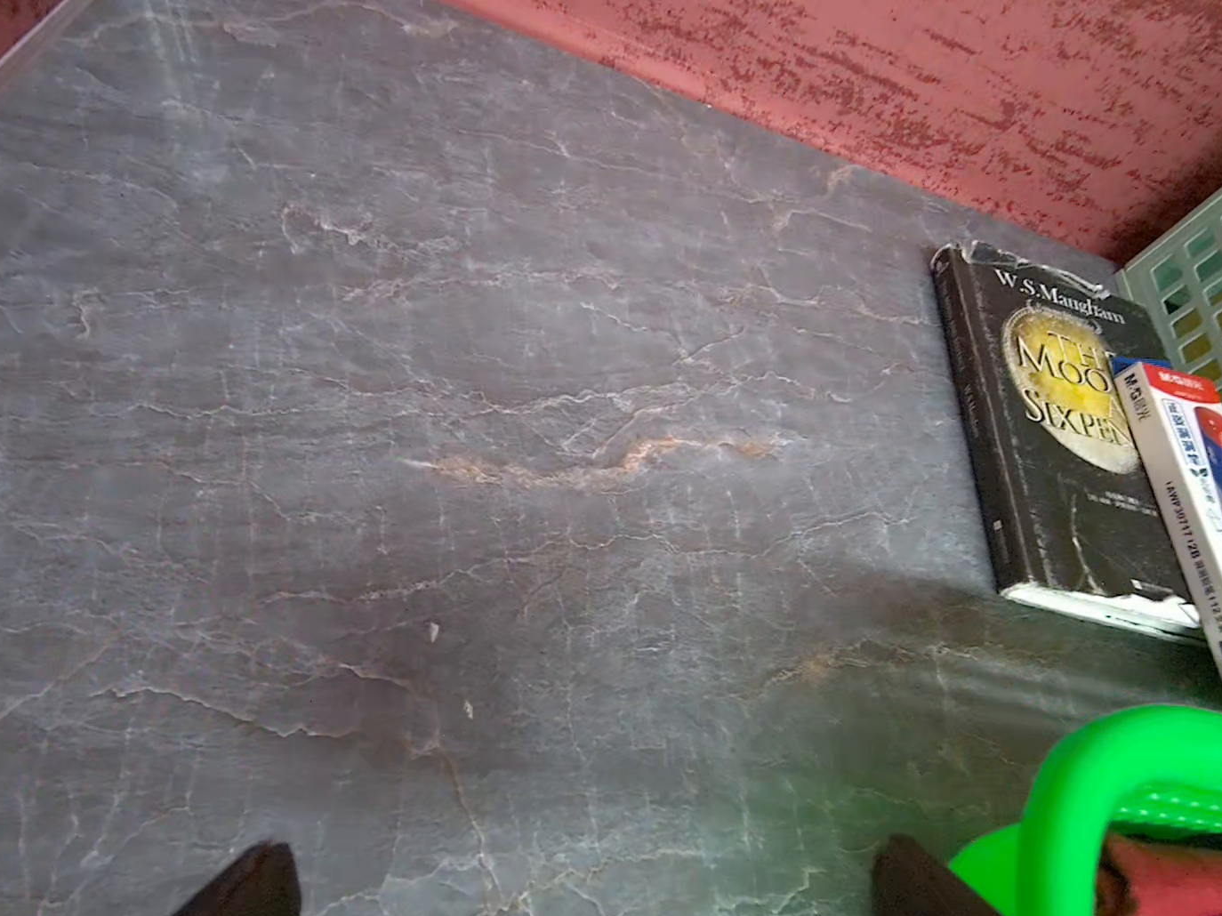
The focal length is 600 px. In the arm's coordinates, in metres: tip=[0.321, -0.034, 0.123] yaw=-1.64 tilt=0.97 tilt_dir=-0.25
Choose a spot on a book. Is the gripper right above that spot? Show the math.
Book: at (1081, 553)
Going straight down, the gripper lands at: (491, 864)
Offset right in the image ~ 0.275 m
Offset up in the image ~ 0.123 m
Image right, in the arm's axes = (cos(yaw), sin(yaw)) = (cos(-1.64), sin(-1.64)) = (-0.069, -0.998)
Image up, in the arm's axes = (-sin(yaw), cos(yaw)) = (0.998, -0.069)
Move = offset right * image right + offset up * image up = 0.275 * (-0.069, -0.998) + 0.123 * (0.998, -0.069) = (0.104, -0.283) m
New position = tip + move = (0.321, -0.034) + (0.104, -0.283) = (0.425, -0.317) m
Distance to move = sqrt(0.104**2 + (-0.283)**2) = 0.302 m
Lined up (within 0.02 m)? 0.302 >= 0.02, so no
